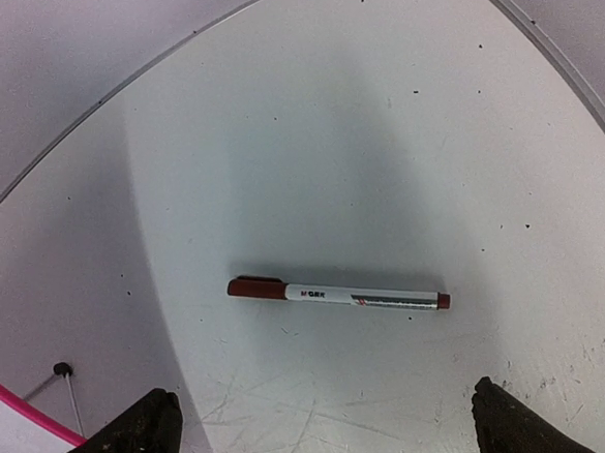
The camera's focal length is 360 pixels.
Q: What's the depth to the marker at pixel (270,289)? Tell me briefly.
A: Approximately 22.6 cm.
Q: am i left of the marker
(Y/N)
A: N
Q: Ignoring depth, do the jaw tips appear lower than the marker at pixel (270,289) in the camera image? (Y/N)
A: Y.
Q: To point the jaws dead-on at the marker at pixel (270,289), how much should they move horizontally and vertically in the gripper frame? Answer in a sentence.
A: Move the gripper 3.6 cm to the left and 4.5 cm down.
